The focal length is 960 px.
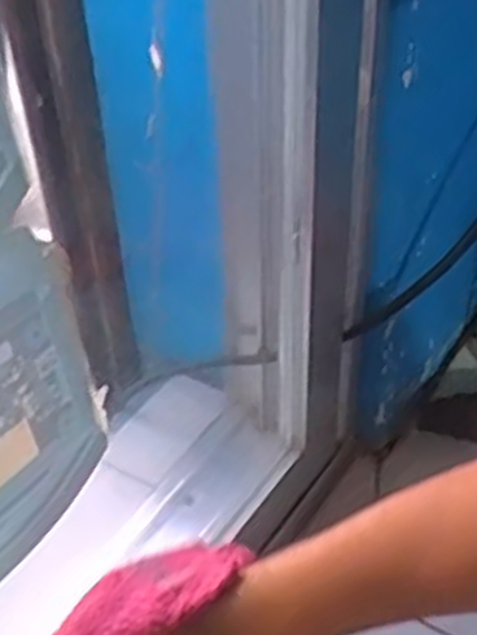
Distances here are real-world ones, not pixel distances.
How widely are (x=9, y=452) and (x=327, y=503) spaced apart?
1.336ft

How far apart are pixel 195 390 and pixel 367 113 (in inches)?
13.68

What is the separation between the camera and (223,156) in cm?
63.5

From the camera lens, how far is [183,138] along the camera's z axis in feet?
2.137

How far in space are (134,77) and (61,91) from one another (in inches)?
3.86

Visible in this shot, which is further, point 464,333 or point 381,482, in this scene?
point 464,333

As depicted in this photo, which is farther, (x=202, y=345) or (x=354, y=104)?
(x=202, y=345)

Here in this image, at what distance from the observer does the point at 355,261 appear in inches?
24.55

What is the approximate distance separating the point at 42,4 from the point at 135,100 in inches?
3.73

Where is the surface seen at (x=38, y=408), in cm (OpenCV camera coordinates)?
(-8.3, 3.9, 41.0)

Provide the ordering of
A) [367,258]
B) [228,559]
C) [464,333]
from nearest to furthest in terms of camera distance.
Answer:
[228,559] → [367,258] → [464,333]

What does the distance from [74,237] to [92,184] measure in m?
0.060

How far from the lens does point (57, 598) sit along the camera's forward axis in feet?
2.345

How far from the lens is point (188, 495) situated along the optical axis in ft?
2.410

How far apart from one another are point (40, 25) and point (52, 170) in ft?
0.407

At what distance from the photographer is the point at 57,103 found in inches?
29.19

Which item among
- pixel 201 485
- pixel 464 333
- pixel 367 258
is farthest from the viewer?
pixel 464 333

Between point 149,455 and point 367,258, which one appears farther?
point 149,455

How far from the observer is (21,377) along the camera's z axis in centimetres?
39.4

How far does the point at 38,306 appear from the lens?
0.385 meters

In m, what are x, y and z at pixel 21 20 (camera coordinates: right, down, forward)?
(-0.150, -0.208, 0.703)

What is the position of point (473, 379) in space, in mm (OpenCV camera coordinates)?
(207, 54, 827)

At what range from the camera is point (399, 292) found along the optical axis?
0.679 m
